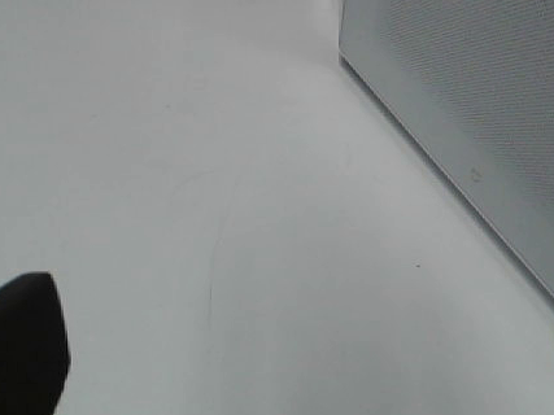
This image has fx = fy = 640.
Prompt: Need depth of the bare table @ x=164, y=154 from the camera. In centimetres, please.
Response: approx. 47.5 centimetres

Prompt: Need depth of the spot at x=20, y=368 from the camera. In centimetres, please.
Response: approx. 10.8 centimetres

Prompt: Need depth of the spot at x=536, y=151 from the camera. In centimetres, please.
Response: approx. 35.6 centimetres

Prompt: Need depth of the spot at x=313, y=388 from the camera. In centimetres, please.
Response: approx. 36.7 centimetres

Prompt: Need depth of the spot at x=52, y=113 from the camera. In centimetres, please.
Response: approx. 50.2 centimetres

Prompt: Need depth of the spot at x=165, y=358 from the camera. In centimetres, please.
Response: approx. 37.8 centimetres

